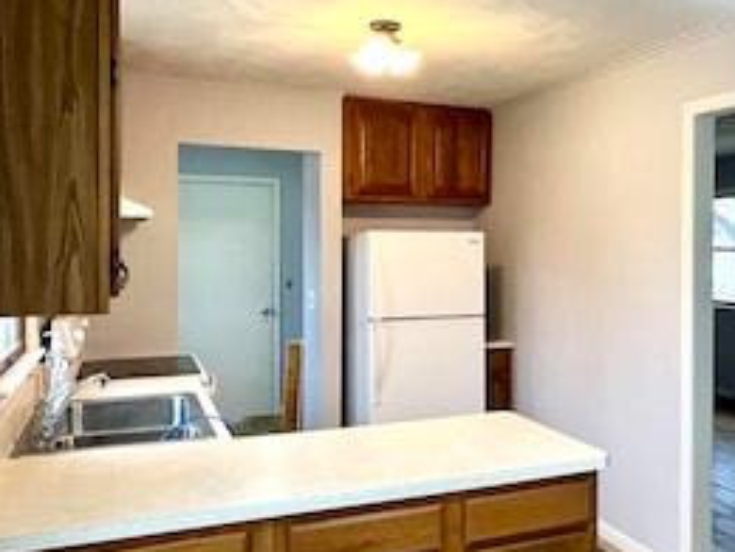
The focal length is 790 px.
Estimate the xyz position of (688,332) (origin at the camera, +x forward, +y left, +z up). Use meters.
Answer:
(3.10, -1.34, -0.23)

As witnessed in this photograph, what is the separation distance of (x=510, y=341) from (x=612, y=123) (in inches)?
61.1

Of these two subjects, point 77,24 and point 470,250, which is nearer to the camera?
point 77,24

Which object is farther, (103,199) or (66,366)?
(66,366)

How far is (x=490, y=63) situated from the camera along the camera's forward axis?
365cm

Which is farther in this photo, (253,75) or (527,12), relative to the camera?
(253,75)

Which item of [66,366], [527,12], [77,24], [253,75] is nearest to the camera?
[77,24]

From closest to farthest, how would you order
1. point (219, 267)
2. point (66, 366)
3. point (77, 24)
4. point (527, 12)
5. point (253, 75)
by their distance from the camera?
point (77, 24) → point (527, 12) → point (66, 366) → point (253, 75) → point (219, 267)

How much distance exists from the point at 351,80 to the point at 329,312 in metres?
1.31

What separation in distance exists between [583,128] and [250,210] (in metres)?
3.14

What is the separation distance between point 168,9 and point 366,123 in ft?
5.52

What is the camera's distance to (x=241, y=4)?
2.94 meters

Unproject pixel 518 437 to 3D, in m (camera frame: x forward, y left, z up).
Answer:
(2.25, -0.45, -0.47)

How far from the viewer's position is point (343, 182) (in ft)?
15.0

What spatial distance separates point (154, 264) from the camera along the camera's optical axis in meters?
4.38

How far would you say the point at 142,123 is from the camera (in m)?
4.23

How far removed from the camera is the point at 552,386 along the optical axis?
13.9 feet

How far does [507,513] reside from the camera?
199 centimetres

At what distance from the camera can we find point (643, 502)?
3.45 meters

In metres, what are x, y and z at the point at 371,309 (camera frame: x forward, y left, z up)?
(4.27, -0.06, -0.18)

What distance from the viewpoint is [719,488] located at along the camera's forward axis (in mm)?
4547

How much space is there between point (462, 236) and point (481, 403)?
95cm

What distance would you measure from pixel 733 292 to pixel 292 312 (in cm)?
431
